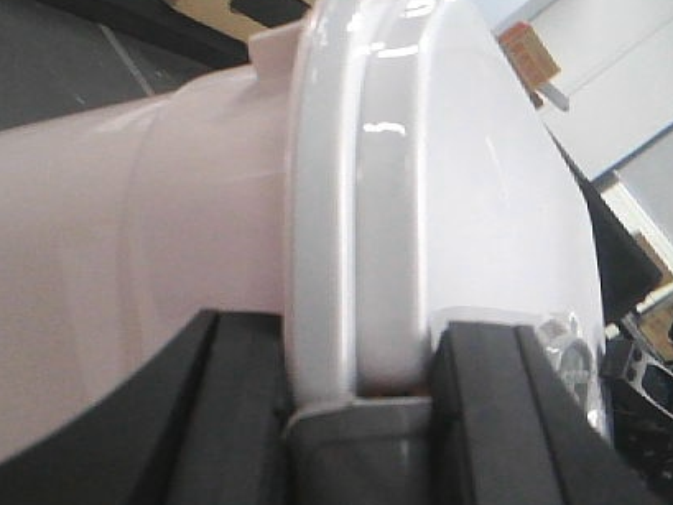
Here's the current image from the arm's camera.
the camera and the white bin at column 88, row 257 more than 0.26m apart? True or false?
False.
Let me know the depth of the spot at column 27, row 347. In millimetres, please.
144mm.
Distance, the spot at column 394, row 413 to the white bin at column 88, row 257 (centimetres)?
6.8cm.
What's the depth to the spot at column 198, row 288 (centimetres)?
12.4cm.
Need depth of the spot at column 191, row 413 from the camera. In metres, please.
0.089m.
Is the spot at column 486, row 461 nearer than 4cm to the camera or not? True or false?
False.
